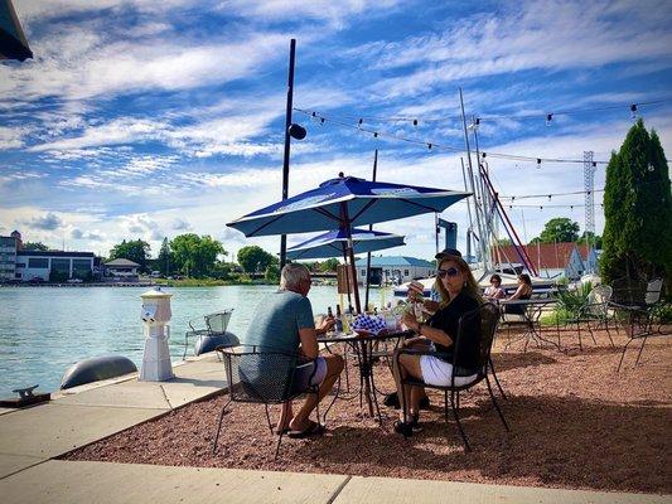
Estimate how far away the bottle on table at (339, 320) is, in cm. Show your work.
Endpoints: (337, 304), (340, 332)
Real size ≈ 26.1 cm
Apparent size = √((340 − 337)² + (332 − 304)²) = 28 px
Focal length ≈ 570 px
Distance from the camera = focal length × real size ÷ apparent size = 570 × 26.1 ÷ 28 = 531.3 cm
